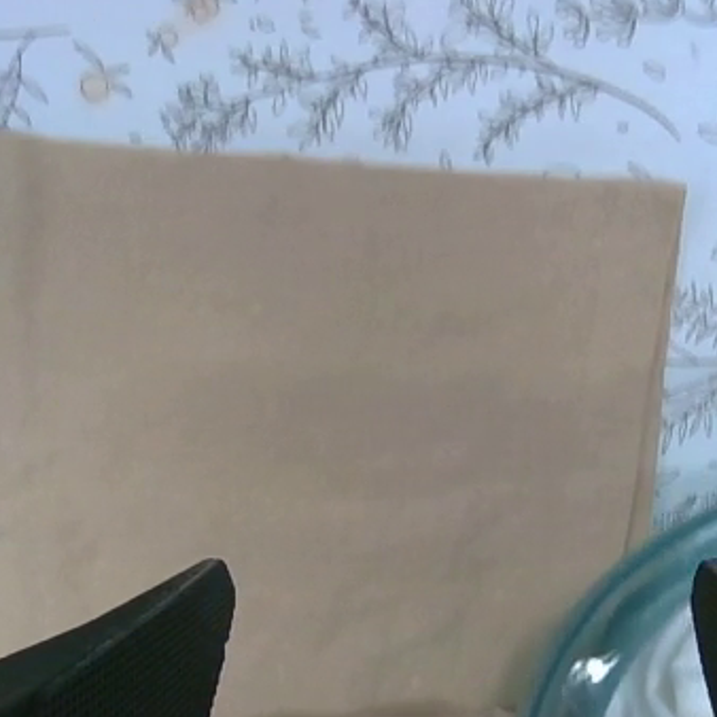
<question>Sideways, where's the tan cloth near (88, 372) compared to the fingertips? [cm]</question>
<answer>12.1 left</answer>
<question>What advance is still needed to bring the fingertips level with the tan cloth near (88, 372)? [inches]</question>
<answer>4.5</answer>
